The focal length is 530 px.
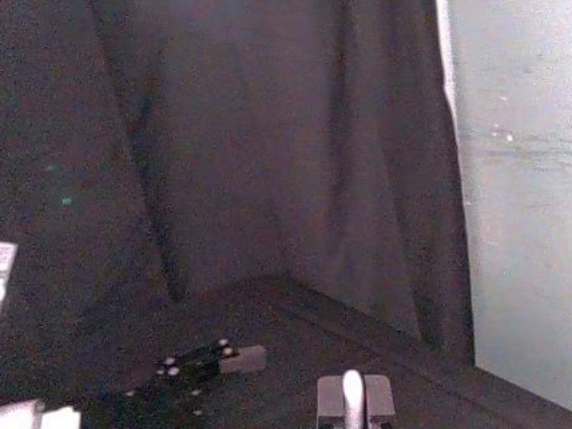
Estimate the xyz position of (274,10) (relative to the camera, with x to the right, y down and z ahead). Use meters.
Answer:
(-0.017, -0.307, 0.779)

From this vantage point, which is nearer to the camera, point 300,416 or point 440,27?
point 300,416

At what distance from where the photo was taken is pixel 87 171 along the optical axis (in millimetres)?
738

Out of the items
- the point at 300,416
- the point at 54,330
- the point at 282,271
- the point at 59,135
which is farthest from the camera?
the point at 282,271

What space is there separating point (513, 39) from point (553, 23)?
6.3 cm

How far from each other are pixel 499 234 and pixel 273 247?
373 mm

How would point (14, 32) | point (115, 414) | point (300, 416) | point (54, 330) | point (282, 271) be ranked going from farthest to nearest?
point (282, 271) → point (54, 330) → point (14, 32) → point (300, 416) → point (115, 414)

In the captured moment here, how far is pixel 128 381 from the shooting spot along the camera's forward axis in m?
0.66

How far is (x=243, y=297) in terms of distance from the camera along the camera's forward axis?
0.82 meters

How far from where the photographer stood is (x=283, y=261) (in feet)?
2.96

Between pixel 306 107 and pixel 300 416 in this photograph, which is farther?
pixel 306 107

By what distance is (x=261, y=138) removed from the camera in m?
0.83

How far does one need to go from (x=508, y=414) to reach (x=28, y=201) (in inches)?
24.61

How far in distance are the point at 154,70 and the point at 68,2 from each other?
0.13 m

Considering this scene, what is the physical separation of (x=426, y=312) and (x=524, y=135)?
349 millimetres

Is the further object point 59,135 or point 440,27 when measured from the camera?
point 440,27

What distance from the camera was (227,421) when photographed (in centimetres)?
54.7

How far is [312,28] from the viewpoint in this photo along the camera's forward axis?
31.49 inches

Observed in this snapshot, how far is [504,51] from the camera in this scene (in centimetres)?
74.2

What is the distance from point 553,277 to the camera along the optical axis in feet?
2.55

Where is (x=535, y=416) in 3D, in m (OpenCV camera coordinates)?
(0.219, 0.177, 0.453)

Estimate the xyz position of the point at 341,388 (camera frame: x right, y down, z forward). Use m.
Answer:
(0.016, 0.049, 0.149)

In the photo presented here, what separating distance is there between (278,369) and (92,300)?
0.33 m
